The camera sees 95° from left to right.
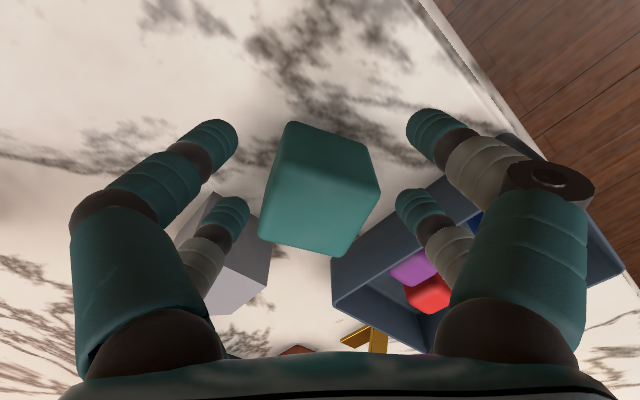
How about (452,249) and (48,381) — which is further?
(48,381)

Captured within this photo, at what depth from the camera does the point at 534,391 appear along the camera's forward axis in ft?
0.10

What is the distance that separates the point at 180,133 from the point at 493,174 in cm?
19.1

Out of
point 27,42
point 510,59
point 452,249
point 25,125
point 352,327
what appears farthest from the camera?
point 510,59

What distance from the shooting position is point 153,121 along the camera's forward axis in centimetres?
19.6

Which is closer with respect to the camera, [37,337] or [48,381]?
[37,337]

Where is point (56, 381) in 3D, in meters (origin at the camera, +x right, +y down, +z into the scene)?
(-0.389, 0.268, 0.438)

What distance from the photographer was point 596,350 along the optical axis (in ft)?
1.33

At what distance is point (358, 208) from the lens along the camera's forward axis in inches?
6.55

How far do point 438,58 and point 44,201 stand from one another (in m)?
0.31

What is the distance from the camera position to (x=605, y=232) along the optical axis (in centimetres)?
158.4

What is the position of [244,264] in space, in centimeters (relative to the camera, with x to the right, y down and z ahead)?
(-5.3, 4.5, 20.7)

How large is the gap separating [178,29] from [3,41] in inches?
3.90

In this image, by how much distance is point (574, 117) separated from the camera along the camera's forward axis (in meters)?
1.18

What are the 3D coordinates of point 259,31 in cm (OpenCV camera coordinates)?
(-3.4, -9.4, 16.5)

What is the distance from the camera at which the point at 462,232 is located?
109mm

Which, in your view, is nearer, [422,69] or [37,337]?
[422,69]

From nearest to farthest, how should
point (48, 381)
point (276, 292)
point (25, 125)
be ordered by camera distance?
point (25, 125) → point (276, 292) → point (48, 381)

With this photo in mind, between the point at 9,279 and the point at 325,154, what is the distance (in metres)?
0.35

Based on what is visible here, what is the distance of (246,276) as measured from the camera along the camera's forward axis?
0.20 m

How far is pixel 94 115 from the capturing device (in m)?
0.19

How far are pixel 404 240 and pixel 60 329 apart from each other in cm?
41.1

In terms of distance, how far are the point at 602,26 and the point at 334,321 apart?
1.33m
